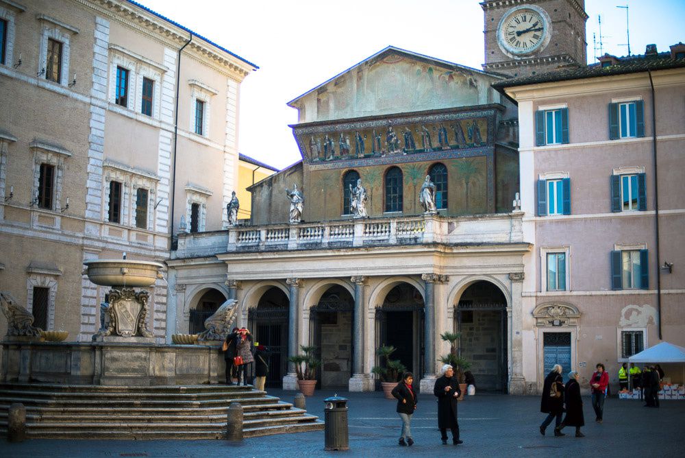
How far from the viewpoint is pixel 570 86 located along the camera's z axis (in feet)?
112

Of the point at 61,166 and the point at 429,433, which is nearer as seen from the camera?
the point at 429,433

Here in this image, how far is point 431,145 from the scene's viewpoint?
38812 millimetres

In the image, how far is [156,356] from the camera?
20.1 metres

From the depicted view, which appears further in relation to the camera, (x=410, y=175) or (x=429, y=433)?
(x=410, y=175)

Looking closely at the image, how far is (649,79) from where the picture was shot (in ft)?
108

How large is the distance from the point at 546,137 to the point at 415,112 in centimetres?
611

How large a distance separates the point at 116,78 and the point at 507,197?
15.6m

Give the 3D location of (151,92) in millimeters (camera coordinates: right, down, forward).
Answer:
(-7653, -5463, 38938)

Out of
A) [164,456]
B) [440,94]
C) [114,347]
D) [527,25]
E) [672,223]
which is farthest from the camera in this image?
[527,25]

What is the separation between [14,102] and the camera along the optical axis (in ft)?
107

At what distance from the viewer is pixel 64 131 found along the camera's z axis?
34469 millimetres

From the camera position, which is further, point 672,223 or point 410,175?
point 410,175

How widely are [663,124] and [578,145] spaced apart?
9.44 feet

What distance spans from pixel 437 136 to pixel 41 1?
51.2ft

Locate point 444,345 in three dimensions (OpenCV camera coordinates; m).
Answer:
(3.60, 4.10, 34.44)

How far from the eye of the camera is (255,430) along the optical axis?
18453 millimetres

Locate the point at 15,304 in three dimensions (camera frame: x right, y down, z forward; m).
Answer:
(-7.41, 1.72, 22.08)

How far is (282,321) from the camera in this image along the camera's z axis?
39.0 m

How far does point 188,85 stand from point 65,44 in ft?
23.1

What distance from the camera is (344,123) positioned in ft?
133

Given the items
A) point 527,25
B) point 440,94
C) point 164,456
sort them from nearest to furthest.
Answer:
point 164,456 → point 440,94 → point 527,25

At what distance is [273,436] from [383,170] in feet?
73.6
